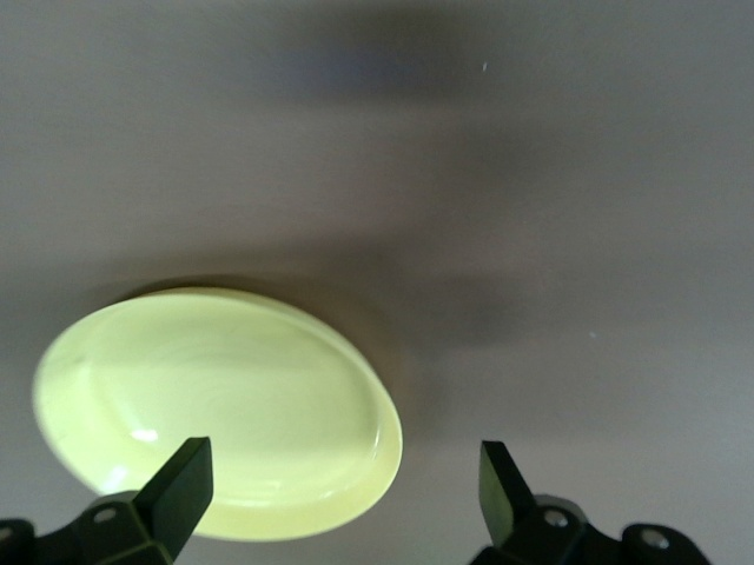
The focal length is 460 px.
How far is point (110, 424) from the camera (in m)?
0.253
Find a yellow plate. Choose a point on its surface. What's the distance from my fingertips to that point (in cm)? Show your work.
Where the fingertips would meet: at (349, 450), depth ≈ 16.4 cm
Yellow plate: at (237, 367), depth ≈ 23.2 cm
Forward = object depth − fingertip depth = 23.2 − 16.4 = 6.8 cm
Right of the fingertips ≈ -6.2 cm
Down from the fingertips ≈ -1.7 cm
Total distance = √(forward² + right² + down²) = √(6.8² + (-6.2)² + (-1.7)²) = 9.4 cm
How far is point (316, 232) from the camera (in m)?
0.197
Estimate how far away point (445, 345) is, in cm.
22.6
